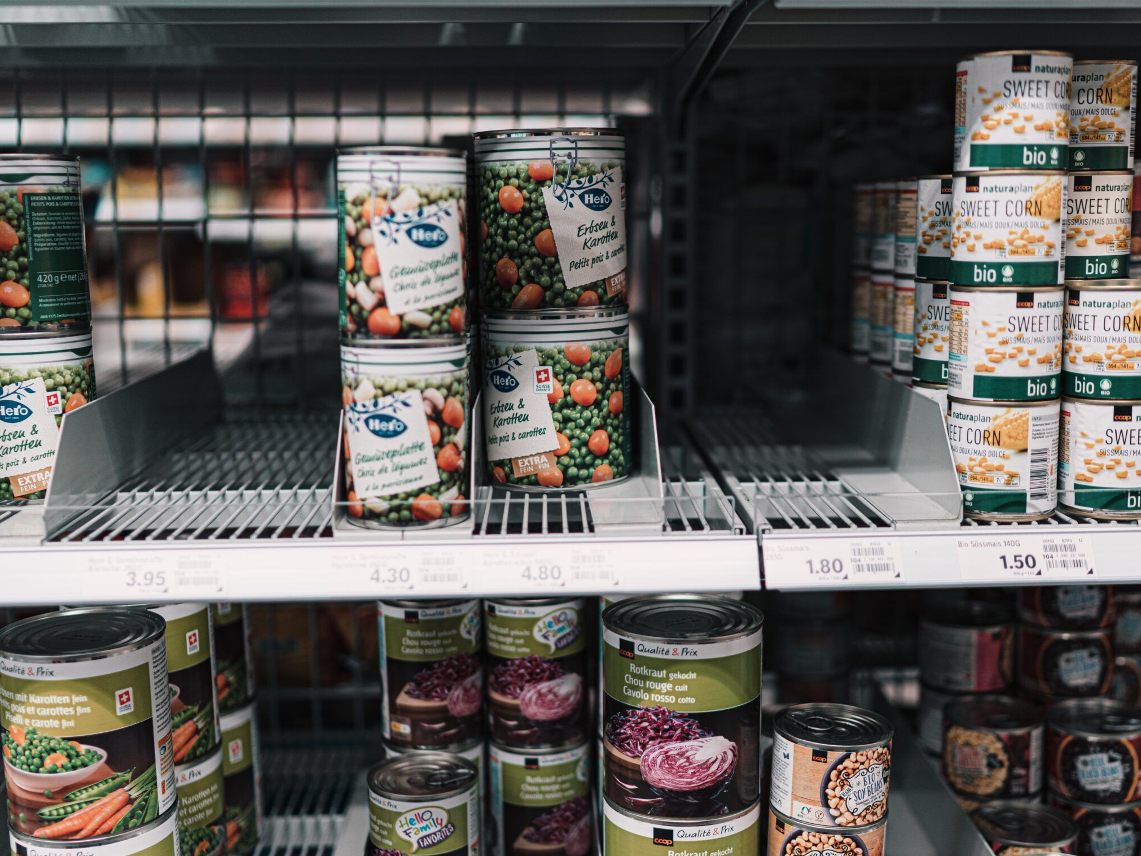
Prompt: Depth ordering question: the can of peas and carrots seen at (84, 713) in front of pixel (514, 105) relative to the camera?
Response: Yes

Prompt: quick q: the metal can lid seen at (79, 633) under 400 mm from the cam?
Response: No

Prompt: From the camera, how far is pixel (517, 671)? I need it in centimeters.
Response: 97.1 cm

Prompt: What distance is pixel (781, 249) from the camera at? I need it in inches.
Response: 49.2 in

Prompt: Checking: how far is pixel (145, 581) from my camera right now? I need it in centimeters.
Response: 81.3 cm

